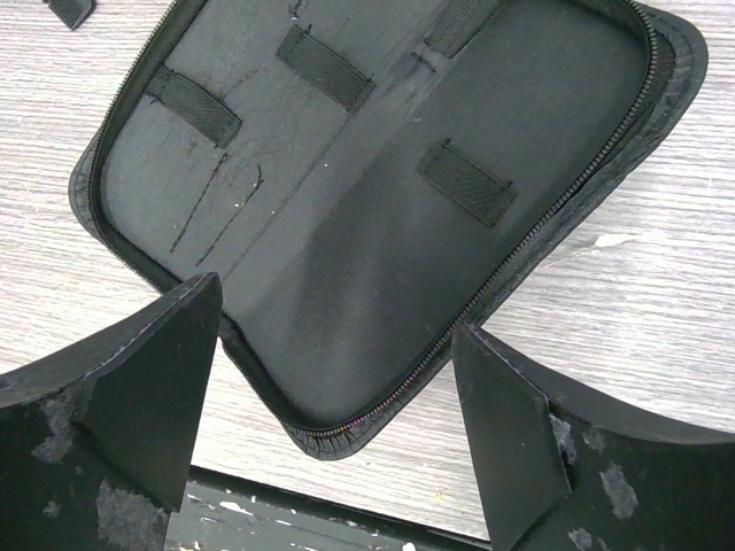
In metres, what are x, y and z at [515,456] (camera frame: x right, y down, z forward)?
(0.029, 0.036, 0.100)

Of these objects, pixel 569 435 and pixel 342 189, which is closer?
pixel 569 435

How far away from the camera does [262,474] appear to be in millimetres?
257

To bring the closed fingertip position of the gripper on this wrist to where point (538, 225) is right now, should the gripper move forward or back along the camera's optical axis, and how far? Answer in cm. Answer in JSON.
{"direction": "forward", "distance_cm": 2.1}

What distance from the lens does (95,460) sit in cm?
7.8

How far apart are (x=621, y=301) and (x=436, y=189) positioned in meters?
0.094

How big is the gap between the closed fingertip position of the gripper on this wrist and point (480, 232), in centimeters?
7.6

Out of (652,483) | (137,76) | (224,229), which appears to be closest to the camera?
(652,483)

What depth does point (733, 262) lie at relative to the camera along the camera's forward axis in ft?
0.687

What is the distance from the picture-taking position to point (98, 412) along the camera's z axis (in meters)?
0.079

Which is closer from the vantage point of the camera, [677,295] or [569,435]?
[569,435]

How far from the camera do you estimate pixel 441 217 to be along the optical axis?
0.657 feet

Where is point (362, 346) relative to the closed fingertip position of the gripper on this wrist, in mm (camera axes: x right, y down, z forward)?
(9, 12, 59)

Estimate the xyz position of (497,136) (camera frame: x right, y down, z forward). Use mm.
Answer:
(50, -54, 195)

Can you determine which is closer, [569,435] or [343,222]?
[569,435]

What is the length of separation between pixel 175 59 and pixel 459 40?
0.401 ft

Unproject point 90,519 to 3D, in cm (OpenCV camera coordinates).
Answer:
(-4.4, 3.9, 7.6)

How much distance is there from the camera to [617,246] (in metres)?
0.216

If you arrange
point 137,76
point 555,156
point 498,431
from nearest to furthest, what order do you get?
point 498,431
point 555,156
point 137,76

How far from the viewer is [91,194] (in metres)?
0.217

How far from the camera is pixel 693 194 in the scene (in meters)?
0.209

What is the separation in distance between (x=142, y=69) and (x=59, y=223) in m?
0.109

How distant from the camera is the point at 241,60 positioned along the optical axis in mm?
214

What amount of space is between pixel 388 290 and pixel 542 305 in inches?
2.80

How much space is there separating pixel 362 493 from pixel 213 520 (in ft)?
0.285

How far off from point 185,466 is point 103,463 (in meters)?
0.045

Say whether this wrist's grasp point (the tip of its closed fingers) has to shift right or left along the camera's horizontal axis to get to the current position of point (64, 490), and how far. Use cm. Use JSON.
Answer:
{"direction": "left", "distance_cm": 3.3}
